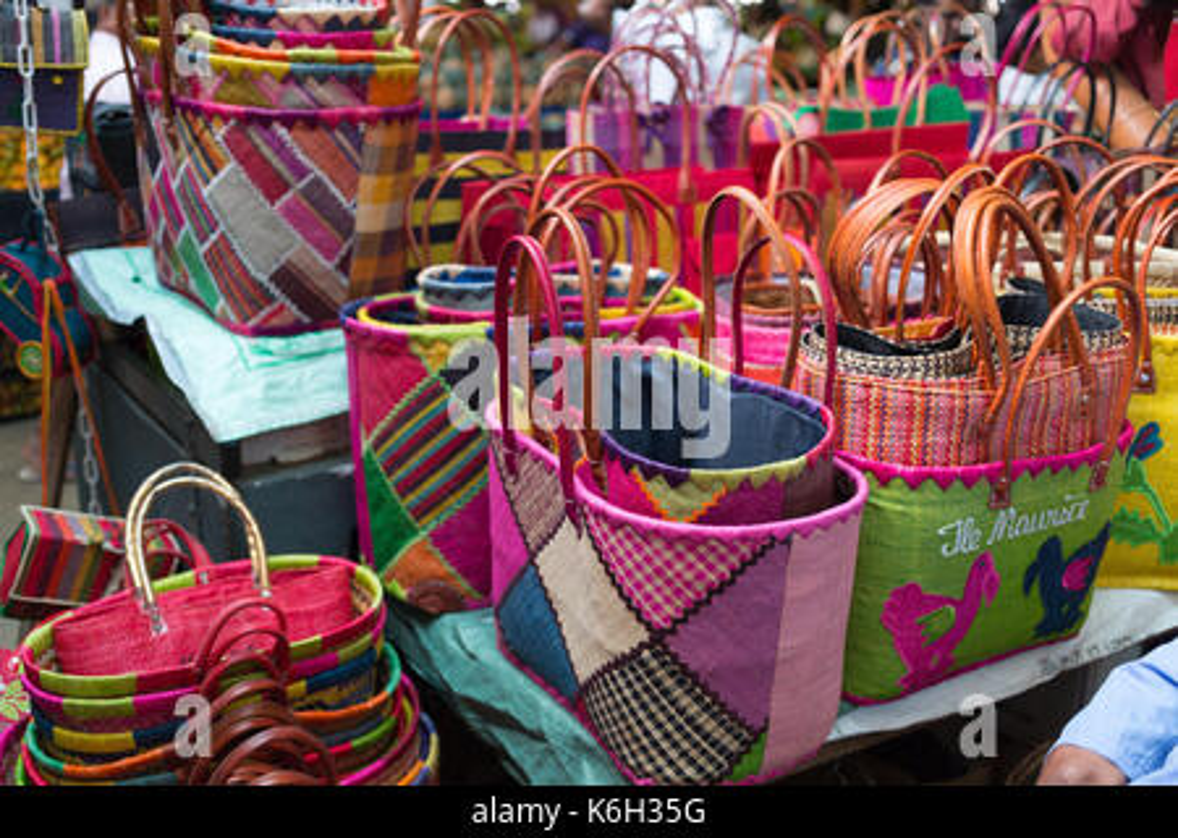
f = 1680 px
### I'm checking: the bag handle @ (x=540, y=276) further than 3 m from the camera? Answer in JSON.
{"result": false}

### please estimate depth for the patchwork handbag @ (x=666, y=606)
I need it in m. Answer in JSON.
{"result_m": 1.39}

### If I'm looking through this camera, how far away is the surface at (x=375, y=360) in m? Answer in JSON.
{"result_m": 1.70}

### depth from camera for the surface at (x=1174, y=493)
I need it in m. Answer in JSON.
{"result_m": 1.74}

